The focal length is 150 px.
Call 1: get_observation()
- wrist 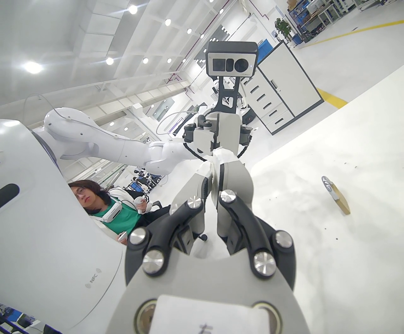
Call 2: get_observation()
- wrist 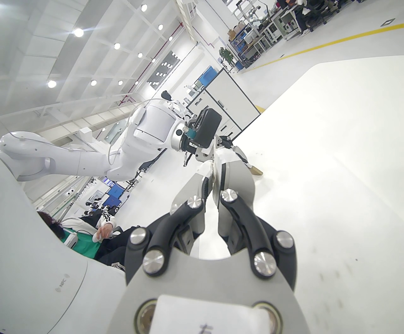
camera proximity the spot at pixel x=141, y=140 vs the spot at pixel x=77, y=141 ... the spot at pixel x=141, y=140
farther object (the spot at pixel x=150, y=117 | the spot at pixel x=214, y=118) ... the spot at pixel x=150, y=117
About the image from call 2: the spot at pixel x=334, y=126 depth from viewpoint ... 0.3 m
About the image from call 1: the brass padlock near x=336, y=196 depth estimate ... 0.2 m
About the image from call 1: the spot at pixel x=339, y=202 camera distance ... 0.2 m
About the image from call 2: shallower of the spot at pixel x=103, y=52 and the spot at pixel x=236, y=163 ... the spot at pixel x=236, y=163
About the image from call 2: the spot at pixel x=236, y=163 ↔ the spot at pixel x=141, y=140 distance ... 0.3 m
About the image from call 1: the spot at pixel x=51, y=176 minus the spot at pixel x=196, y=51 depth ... -5.7 m
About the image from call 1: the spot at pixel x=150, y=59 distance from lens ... 4.7 m
